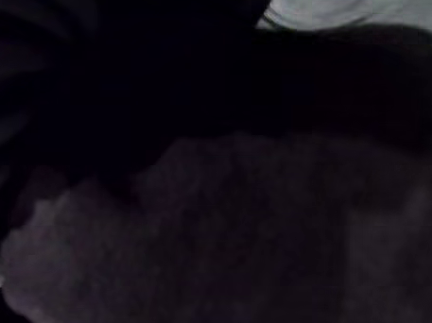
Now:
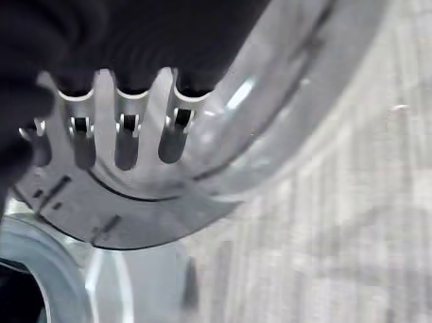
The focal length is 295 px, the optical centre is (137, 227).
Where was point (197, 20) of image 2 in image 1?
on the gripper
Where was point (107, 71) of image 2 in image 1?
moved
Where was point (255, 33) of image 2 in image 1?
moved
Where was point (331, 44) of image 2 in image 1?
moved
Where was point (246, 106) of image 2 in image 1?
moved
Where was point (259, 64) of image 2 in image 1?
moved
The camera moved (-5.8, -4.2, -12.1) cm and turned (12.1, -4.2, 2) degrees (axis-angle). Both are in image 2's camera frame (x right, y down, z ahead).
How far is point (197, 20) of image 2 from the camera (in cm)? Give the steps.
Match in image 1: it moves with the camera, so can't triangulate
Depth by eye ≈ 5.4 cm
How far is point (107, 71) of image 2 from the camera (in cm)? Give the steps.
Match in image 1: it moved, so can't triangulate
Depth by eye ≈ 8.6 cm
